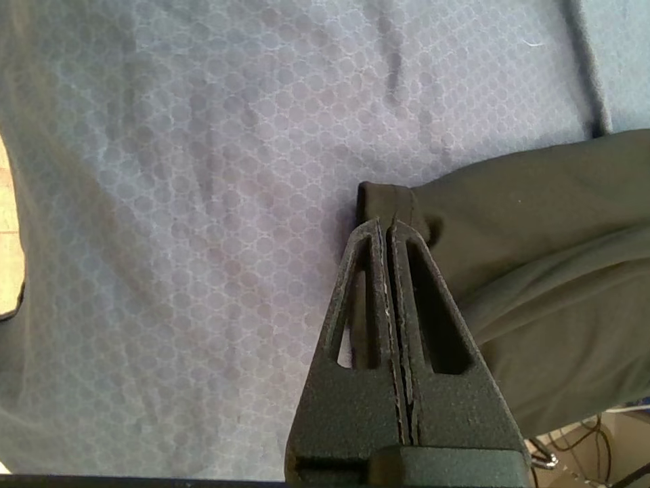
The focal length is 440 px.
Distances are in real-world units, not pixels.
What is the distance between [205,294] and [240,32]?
0.328 feet

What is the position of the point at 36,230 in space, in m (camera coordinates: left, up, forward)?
(0.121, 0.005, 0.189)

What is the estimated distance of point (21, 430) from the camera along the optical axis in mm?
206

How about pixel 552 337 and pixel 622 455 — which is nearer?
pixel 552 337

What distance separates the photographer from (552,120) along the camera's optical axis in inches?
10.02

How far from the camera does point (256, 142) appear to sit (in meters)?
0.173

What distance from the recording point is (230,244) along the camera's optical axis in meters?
0.175

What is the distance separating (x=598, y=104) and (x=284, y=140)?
0.215 meters

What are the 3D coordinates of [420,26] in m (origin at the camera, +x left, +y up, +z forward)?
(-0.043, 0.098, 0.199)

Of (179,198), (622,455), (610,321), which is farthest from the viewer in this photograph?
(622,455)

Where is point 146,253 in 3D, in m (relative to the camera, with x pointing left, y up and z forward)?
(0.067, -0.004, 0.169)

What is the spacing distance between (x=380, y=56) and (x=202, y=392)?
0.160 metres

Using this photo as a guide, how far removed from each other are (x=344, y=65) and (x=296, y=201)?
0.060 m

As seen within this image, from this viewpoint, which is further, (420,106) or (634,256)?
(634,256)

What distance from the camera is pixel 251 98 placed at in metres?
0.171

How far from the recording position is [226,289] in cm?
17.6

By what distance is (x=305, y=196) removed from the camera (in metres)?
0.181

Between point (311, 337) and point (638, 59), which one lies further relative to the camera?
point (638, 59)

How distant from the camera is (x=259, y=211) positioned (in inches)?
6.93

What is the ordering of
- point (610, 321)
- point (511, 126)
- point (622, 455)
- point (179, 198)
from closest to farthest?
point (179, 198) < point (511, 126) < point (610, 321) < point (622, 455)

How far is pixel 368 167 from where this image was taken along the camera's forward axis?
7.58 inches

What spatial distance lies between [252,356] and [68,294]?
7.6 cm

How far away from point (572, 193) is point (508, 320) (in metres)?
0.082
